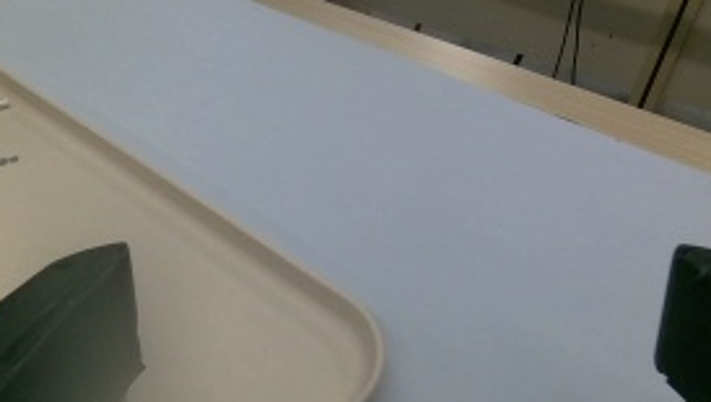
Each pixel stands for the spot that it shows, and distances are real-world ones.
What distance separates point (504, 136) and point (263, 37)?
22.1 centimetres

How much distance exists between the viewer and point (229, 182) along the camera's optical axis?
12.29 inches

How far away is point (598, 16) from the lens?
4.481 feet

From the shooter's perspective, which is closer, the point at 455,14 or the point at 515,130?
the point at 515,130

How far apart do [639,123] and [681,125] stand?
0.111ft

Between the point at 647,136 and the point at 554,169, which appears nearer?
the point at 554,169

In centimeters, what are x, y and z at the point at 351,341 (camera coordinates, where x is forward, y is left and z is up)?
(22.6, 0.2, -5.7)

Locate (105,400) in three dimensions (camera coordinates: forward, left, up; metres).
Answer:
(0.074, 0.034, -0.027)

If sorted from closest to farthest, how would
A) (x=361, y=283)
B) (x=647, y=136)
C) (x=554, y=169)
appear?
(x=361, y=283) < (x=554, y=169) < (x=647, y=136)

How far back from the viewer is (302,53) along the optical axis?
45.4cm

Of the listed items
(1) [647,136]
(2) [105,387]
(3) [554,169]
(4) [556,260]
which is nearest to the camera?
(2) [105,387]

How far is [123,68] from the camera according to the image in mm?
415

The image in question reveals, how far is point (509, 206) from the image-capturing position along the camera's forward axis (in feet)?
1.019

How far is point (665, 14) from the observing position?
4.222 feet

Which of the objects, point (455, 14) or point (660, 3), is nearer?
point (660, 3)

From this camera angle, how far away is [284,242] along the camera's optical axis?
0.276 meters

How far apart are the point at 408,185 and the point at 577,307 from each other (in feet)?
0.368

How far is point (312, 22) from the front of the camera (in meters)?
0.553

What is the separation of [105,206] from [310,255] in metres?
0.110

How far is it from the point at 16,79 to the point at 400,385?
1.055ft

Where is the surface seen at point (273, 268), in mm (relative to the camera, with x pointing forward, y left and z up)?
(252, 37, -31)

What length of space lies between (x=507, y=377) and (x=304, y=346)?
0.267ft

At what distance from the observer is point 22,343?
0.194 feet
